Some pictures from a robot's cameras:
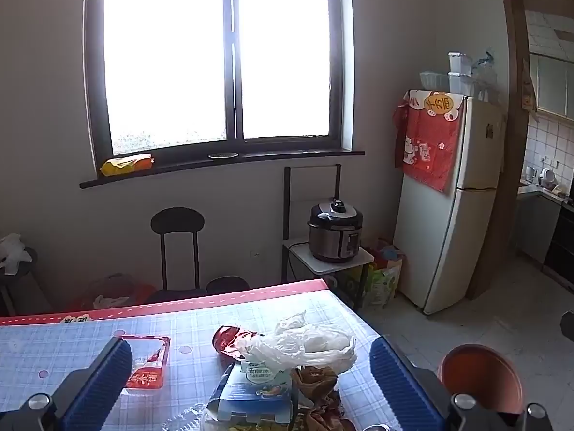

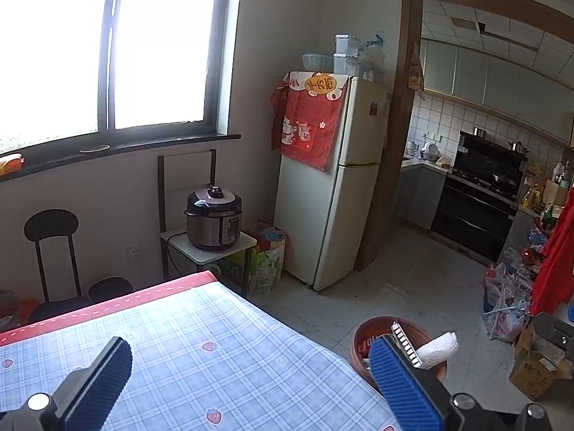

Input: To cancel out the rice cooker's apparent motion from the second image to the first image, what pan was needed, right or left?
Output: right
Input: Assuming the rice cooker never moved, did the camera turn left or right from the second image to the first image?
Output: left
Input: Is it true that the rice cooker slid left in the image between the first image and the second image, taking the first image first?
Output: yes
